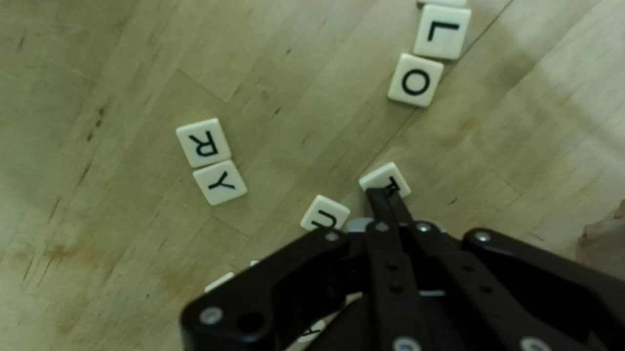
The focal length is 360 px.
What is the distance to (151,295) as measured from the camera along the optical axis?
7.71 inches

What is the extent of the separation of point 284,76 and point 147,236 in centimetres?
10.5

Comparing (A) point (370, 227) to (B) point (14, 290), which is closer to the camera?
(A) point (370, 227)

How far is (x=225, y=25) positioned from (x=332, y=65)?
4.4 centimetres

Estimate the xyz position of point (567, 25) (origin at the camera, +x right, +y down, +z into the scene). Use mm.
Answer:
(102, -61, 145)

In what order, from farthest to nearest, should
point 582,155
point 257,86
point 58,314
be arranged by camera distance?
point 58,314
point 582,155
point 257,86

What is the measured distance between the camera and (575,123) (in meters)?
0.164

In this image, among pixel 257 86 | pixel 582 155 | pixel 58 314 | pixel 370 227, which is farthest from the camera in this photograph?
pixel 58 314

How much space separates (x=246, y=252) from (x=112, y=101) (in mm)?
94

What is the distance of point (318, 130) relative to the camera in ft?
0.523

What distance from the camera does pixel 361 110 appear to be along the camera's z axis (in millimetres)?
156

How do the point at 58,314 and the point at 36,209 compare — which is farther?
the point at 58,314

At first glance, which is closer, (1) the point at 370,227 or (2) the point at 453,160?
(1) the point at 370,227

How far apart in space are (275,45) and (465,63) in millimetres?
79

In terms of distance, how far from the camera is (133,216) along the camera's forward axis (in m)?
0.174

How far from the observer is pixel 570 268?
0.340 feet

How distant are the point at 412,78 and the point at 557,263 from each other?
8.5cm

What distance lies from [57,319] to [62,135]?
11.3 cm

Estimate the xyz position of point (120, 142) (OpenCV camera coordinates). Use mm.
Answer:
(-85, -15, 157)

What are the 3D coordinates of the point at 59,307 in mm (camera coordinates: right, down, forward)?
(-140, 72, 196)

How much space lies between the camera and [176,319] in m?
0.204

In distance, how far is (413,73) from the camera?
14.8 centimetres

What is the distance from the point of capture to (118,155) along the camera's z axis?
160 millimetres
